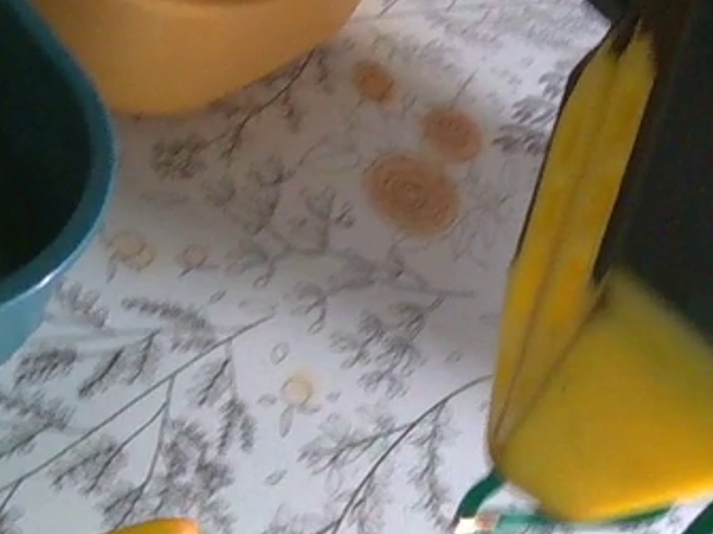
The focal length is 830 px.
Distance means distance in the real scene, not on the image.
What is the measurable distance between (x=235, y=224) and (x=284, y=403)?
0.064 meters

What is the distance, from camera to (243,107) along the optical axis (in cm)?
31.1

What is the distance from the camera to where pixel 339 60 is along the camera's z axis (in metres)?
0.341

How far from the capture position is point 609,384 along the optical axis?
0.096 meters

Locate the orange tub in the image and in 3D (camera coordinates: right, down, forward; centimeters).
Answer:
(194, 39), at (-4.6, -6.6, 24.7)

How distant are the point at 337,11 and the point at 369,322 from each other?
0.375 feet

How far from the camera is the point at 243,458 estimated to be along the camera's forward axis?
24.3 centimetres

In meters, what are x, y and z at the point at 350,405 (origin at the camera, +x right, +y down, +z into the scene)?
(-0.001, 0.043, 0.263)

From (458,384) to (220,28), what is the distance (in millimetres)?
137

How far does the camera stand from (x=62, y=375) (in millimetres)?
239

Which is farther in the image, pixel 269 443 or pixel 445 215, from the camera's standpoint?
pixel 445 215

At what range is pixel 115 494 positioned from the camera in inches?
8.95

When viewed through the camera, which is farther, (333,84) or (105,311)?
(333,84)

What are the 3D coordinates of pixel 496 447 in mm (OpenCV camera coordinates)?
(19, 25, 112)

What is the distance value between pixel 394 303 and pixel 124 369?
0.301 feet

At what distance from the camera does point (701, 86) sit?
0.088 meters

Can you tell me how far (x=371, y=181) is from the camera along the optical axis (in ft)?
1.030

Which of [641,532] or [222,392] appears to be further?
[641,532]
